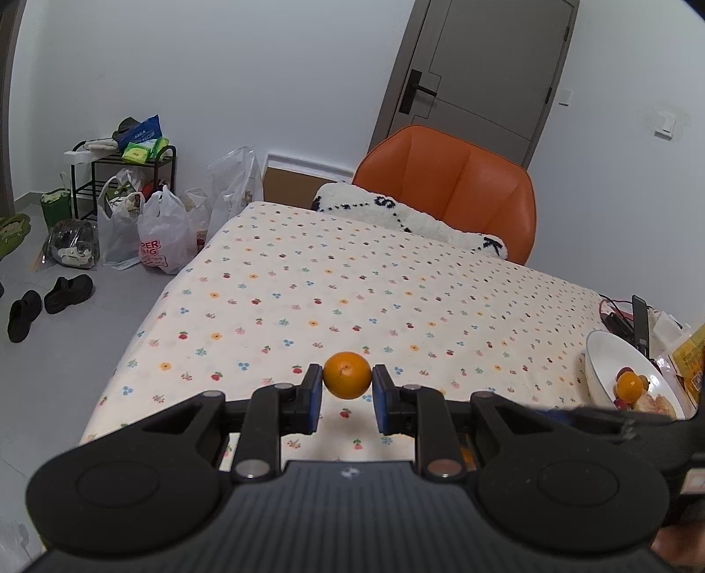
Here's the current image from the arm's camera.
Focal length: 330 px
Operator: So which is further, the white bowl @ (610, 353) or the shelf rack @ (129, 161)?
Robot: The shelf rack, it's more distant.
Operator: How far from the camera would you say the white fluffy cushion @ (410, 221) is? A rough figure will do.
Robot: It's 736 millimetres away.
Operator: What's the distance to the flowered tablecloth @ (353, 287) from the camera position? A rough figure will do.
Robot: Maybe 332 millimetres.
Operator: How much further from the camera does the orange chair @ (454, 185) appear to be than the point at (323, 222)? A rough figure will do.
Robot: Looks like 352 millimetres.
Operator: How much more depth does the point at (409, 45) have than the point at (150, 347)? A rough figure will do.
Robot: Just about 1011 millimetres.
Operator: Estimate how far from the lens the point at (256, 117) is. A rough figure will do.
Robot: It's about 1410 millimetres away.
